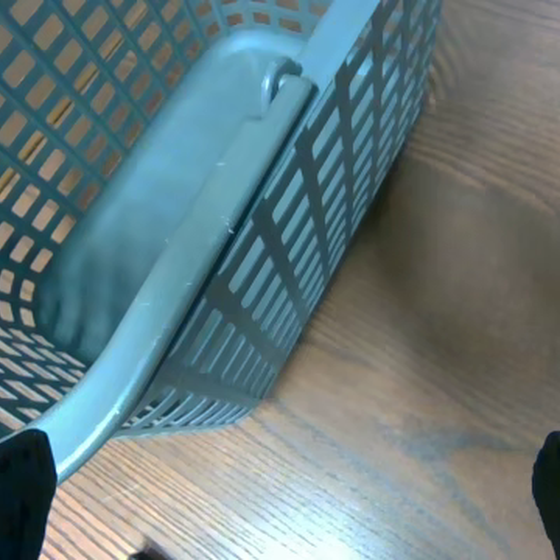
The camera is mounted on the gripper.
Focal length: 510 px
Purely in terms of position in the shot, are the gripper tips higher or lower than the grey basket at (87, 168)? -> In the shot, the gripper tips appear lower than the grey basket at (87, 168).
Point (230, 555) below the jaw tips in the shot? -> Yes.
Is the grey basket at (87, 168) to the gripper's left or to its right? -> Left, that's it.
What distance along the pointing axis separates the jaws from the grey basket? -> 14.6 inches forward.
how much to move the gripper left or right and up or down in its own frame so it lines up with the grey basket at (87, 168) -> Move the gripper 7.0 inches left and 1.4 inches down.
